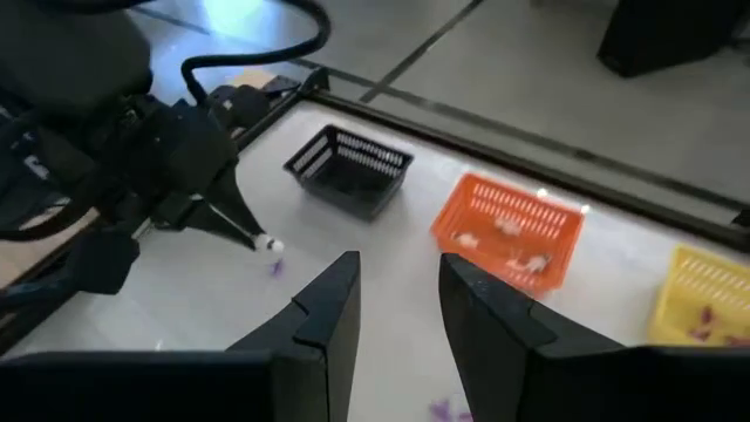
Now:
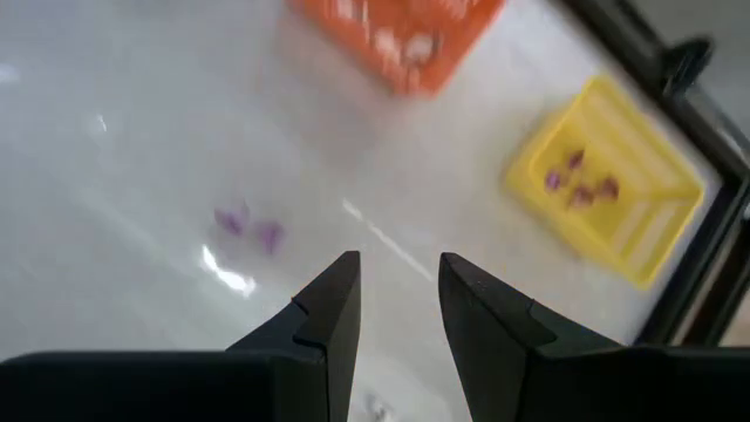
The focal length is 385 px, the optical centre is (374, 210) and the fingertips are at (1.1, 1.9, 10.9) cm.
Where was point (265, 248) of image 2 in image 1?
out of view
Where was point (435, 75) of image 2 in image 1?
[554, 276]
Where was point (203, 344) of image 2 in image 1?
out of view
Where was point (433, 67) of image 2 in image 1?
[550, 273]
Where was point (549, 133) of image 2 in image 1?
[663, 295]
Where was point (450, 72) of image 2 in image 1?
[564, 270]
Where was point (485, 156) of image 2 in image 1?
[621, 327]
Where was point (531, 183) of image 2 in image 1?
[670, 333]
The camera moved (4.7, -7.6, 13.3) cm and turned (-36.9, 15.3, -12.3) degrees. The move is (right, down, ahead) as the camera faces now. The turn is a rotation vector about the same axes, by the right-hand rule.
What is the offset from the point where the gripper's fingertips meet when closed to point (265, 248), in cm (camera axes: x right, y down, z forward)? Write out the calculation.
In image 1: out of view, so can't triangulate
Depth by eye: about 29.4 cm
Right of the camera = (x - centre x) * depth / focal length = (265 - 374) * 29.4 / 385 = -8.3 cm
Down from the camera = (y - centre y) * depth / focal length = (248 - 210) * 29.4 / 385 = 2.9 cm
Offset = (right, down, depth) - fingertips = (-8.3, 2.9, 29.4) - (1.1, 1.9, 10.9) = (-9.4, 1.0, 18.5) cm
If I closed now, would that point be between the fingertips? no
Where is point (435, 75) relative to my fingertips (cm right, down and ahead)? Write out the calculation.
In image 1: (554, 276)
Lens distortion: small, but the parallax is too slight for a reliable depth
Depth by eye: about 28.6 cm
Right of the camera = (x - centre x) * depth / focal length = (435 - 374) * 28.6 / 385 = 4.5 cm
Down from the camera = (y - centre y) * depth / focal length = (75 - 210) * 28.6 / 385 = -10.0 cm
Offset = (right, down, depth) - fingertips = (4.5, -10.0, 28.6) - (1.1, 1.9, 10.9) = (3.4, -11.9, 17.7) cm
If I closed now, would that point be between the fingertips? no
